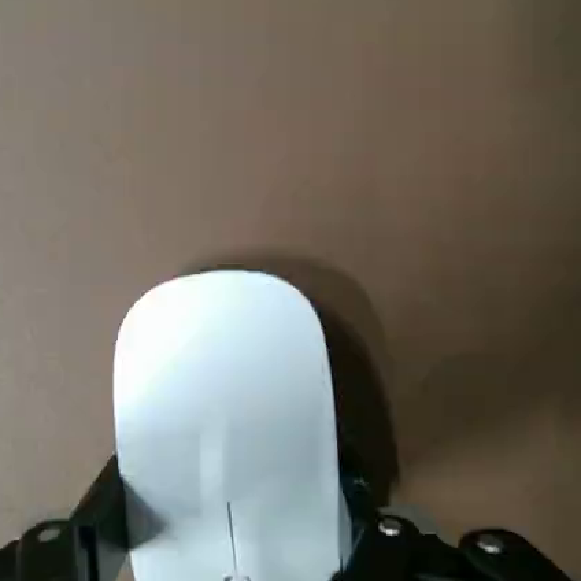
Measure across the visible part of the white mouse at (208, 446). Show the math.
True span ≈ 5.7 cm
Endpoints: (119, 455), (334, 435)
Span in pixels = √((334 − 119)² + (455 − 435)²) = 216 px
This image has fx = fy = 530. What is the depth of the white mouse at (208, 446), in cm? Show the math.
Depth = focal length × true span ÷ span in pixels = 530 × 5.7 ÷ 216 = 14.0 cm
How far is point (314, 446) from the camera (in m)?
0.139
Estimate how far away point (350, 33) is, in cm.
14.2
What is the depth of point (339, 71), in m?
0.144
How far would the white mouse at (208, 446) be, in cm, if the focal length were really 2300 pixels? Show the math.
Depth = focal length × true span ÷ span in pixels = 2300 × 5.7 ÷ 216 = 60.7 cm
